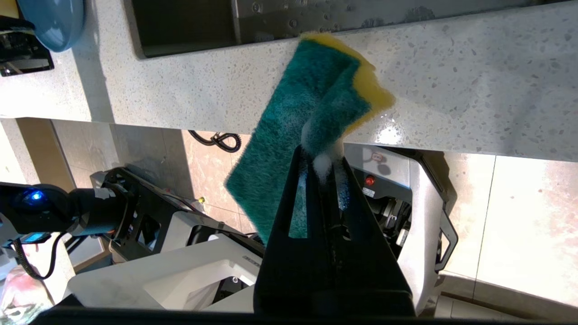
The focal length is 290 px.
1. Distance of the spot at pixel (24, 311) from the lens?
~125.6 cm
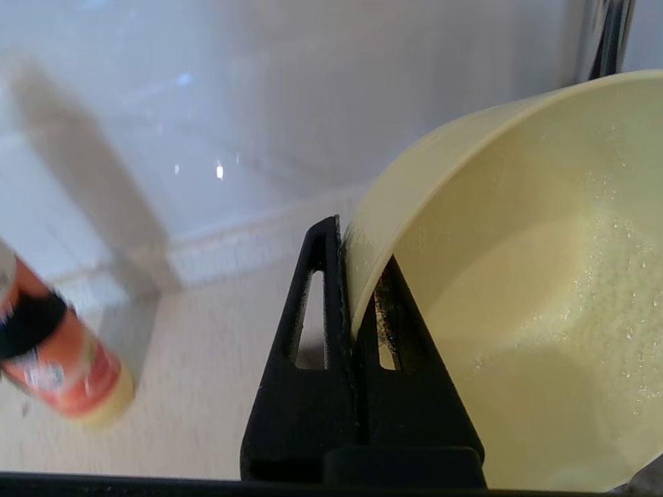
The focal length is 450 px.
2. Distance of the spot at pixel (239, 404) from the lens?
~31.6 cm
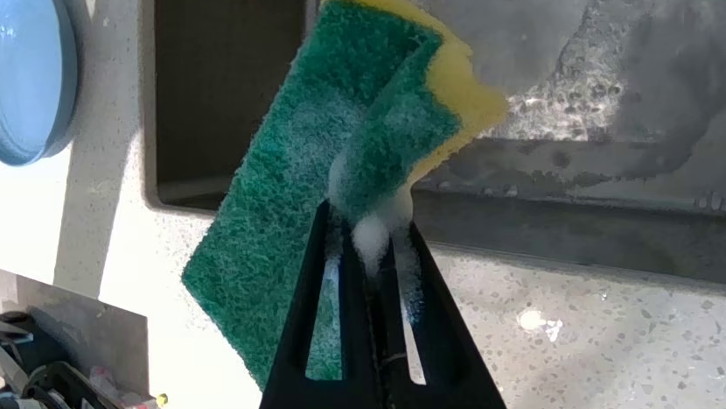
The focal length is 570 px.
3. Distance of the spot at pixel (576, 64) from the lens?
~47.5 cm
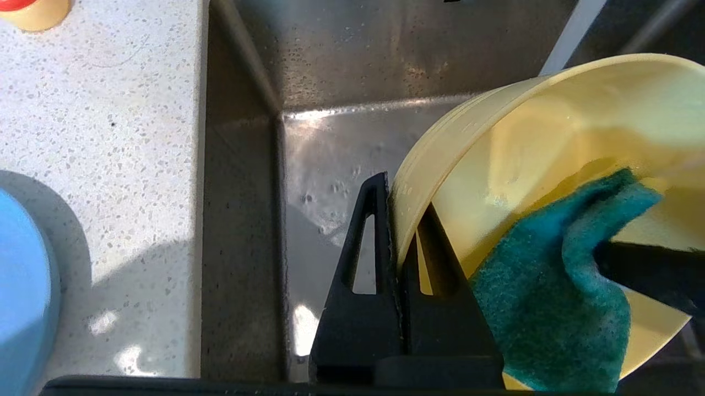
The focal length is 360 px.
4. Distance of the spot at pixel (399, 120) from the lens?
~48.5 cm
